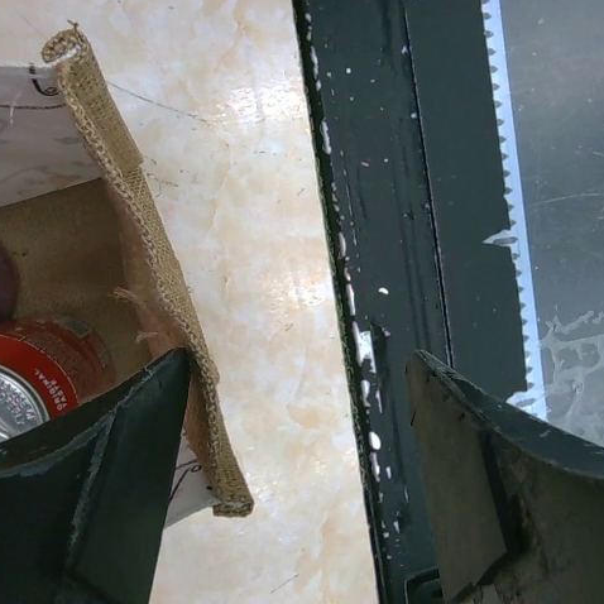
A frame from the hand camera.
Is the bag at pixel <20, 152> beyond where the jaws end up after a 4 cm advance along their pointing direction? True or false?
true
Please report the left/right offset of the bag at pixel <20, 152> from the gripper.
left by 11 cm
